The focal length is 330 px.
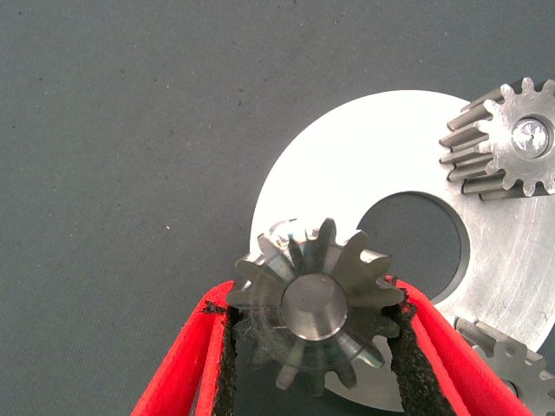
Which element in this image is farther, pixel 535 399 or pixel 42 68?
pixel 42 68

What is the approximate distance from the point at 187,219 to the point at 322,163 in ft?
0.207

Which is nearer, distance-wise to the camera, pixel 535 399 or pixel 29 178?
pixel 535 399

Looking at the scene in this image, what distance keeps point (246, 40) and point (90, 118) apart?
0.253 feet

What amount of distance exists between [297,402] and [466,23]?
0.185 meters

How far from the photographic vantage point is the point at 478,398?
0.205 ft

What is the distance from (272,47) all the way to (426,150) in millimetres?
81

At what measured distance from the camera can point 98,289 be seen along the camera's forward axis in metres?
0.145

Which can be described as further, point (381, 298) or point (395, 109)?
point (395, 109)

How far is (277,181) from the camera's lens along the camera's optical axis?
14.0cm

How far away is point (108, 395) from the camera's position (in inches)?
5.75

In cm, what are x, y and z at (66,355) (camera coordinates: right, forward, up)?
(-9.6, 14.6, -6.7)

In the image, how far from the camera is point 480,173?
0.391ft

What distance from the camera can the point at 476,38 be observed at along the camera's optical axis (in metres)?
0.149

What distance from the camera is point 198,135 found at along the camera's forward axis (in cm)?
14.6

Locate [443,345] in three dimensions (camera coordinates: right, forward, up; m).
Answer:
(0.034, 0.071, -0.030)

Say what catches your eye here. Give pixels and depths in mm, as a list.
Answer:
- gear (317, 312): 77 mm
- round plate (347, 156): 139 mm

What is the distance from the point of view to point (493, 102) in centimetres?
11.4
